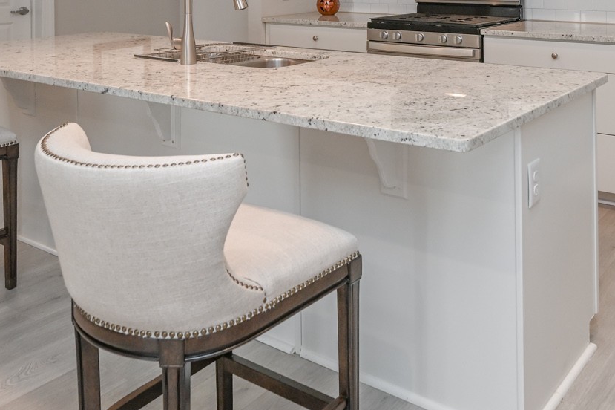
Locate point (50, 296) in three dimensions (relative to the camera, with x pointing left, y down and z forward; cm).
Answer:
(90, 32, 312)

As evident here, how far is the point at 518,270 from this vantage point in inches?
72.5

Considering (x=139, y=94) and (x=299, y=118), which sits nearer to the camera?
(x=299, y=118)

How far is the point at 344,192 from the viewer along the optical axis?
7.23 ft

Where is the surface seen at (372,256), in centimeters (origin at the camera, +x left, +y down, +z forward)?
(-18, 14, 218)

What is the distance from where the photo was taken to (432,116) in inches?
64.9

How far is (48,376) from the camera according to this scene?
2510 mm

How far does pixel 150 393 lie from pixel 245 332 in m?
0.39

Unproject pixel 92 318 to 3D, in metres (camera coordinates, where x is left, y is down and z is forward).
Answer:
(0.38, 0.20, 1.56)

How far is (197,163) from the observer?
4.39 feet

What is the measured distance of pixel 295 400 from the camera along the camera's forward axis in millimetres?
1864

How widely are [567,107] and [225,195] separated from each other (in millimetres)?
1091

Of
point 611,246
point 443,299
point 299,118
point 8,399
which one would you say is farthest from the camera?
point 611,246

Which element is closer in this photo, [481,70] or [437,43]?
[481,70]

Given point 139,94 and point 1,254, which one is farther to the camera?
point 1,254

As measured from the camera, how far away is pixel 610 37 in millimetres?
3513

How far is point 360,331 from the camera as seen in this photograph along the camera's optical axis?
230 cm

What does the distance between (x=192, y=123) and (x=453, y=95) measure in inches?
41.3

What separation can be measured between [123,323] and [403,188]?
32.1 inches

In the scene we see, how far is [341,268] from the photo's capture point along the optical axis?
1.70m

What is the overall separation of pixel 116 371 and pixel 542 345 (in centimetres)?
127

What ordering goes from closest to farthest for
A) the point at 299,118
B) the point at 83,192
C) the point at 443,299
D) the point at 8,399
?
the point at 83,192
the point at 299,118
the point at 443,299
the point at 8,399

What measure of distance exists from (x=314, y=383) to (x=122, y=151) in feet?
3.91
